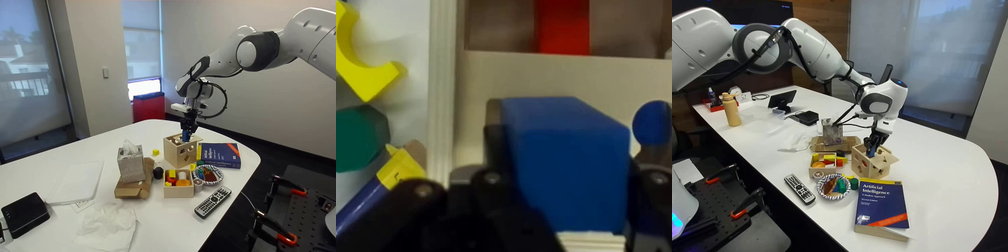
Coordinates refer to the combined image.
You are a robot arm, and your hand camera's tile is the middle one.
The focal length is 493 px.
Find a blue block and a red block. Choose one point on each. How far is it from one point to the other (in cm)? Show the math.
Blue block: at (571, 150), depth ≈ 13.4 cm
Red block: at (561, 11), depth ≈ 27.1 cm
Difference in the image plane ≈ 6.9 cm
Depth difference = 27.1 - 13.4 = 13.7 cm
Distance = √(difference in the image plane² + depth difference²) = √(6.9² + 13.7²) = 15.3 cm
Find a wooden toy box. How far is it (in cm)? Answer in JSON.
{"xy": [443, 29], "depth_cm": 18.0}
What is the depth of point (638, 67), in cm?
18.9
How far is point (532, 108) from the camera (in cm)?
16.6
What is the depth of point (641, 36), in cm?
30.2
